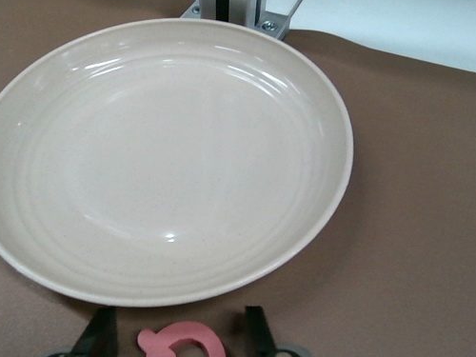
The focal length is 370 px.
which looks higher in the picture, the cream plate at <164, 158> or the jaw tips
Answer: In the picture, the cream plate at <164, 158> appears higher than the jaw tips.
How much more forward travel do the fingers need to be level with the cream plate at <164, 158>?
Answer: 5.8 cm forward.
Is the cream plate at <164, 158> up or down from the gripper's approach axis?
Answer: Go up.
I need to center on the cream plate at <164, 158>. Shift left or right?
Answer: Left, no doubt.
